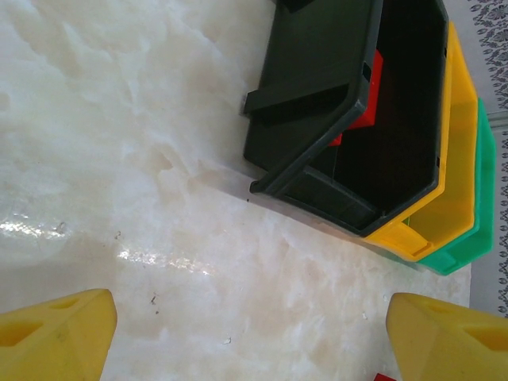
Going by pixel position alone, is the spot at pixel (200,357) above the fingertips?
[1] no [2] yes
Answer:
[1]
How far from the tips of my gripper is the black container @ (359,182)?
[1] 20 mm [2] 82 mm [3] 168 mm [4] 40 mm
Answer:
[3]
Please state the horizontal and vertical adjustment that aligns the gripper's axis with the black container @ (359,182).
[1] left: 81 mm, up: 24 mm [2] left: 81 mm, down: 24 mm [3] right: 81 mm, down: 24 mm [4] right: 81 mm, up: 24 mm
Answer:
[3]
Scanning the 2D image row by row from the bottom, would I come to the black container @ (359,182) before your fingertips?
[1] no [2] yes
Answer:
[1]
